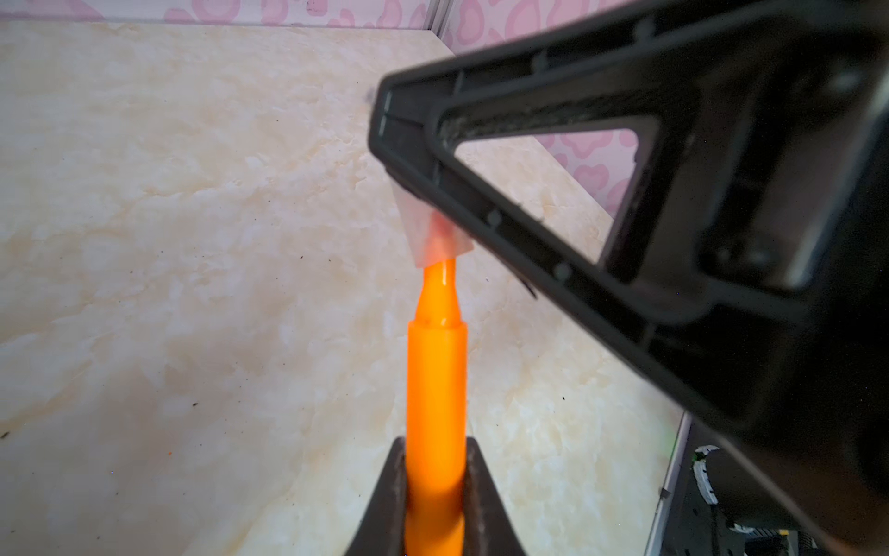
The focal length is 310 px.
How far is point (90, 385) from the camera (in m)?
0.189
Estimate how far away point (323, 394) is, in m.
0.235
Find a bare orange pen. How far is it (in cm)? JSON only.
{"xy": [436, 446], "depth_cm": 6.8}
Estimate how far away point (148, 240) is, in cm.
24.1
